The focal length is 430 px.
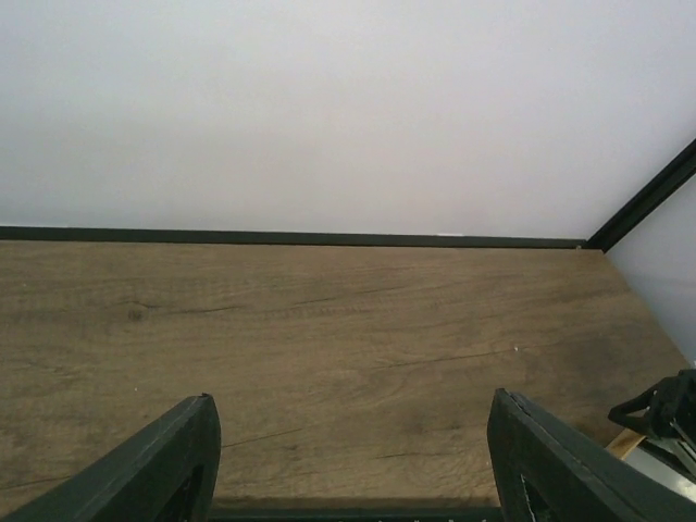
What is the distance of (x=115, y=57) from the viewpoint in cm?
33.9

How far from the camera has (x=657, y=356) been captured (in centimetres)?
60.6

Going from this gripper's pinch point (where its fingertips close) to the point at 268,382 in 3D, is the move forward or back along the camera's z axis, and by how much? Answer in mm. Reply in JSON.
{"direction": "forward", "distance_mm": 305}

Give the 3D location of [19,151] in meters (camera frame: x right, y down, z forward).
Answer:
(-0.299, -0.101, 0.377)

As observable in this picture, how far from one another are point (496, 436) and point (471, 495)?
0.355m

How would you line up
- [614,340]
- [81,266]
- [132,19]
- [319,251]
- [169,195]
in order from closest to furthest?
1. [132,19]
2. [81,266]
3. [169,195]
4. [319,251]
5. [614,340]

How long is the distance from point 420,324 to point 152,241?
317mm

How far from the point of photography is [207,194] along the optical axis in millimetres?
472

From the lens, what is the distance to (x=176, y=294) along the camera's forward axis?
1.409 ft

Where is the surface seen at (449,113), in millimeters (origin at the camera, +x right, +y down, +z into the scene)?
(109, -170, 477)

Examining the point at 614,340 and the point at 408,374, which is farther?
the point at 614,340

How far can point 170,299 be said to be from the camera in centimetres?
42.4

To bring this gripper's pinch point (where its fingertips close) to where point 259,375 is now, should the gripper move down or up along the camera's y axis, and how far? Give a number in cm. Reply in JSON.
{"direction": "down", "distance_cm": 7.0}

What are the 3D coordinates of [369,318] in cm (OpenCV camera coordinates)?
(1.9, 6.1, 48.9)

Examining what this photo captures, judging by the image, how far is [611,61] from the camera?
0.483 meters

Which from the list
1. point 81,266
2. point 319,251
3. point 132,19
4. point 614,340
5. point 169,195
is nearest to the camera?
point 132,19

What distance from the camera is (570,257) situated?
0.700m

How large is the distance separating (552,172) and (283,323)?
44.3 cm

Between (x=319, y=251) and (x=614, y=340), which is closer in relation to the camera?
(x=319, y=251)

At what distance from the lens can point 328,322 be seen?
1.529 ft

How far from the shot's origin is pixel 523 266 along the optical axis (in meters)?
0.643

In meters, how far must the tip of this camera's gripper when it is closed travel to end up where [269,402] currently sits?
0.316

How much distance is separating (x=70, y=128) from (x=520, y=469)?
1.437 ft

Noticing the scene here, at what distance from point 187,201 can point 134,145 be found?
86 mm

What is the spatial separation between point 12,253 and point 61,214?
0.198 feet

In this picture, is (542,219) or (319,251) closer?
(319,251)

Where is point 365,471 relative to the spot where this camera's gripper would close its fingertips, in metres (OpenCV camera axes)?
(0.011, 0.148, 0.280)
